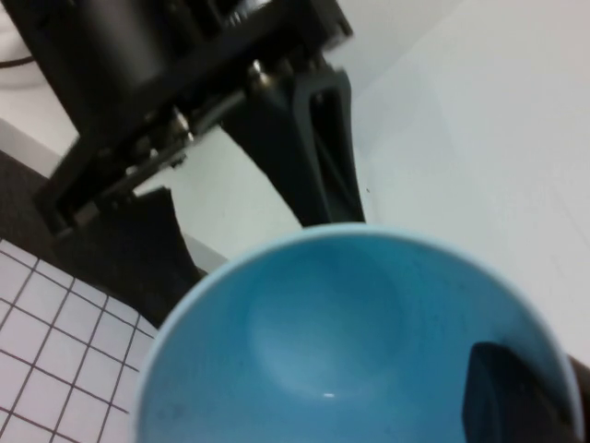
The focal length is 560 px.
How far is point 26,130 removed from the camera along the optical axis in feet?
1.628

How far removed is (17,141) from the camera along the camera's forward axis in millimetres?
503

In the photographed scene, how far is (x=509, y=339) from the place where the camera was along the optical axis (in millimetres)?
112

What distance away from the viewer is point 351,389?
0.542 ft

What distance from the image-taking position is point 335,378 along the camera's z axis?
16.6 centimetres

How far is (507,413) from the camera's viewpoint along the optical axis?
0.086m

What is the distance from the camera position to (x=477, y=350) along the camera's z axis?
10.9cm

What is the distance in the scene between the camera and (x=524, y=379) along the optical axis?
0.312 ft

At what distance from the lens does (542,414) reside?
0.085m
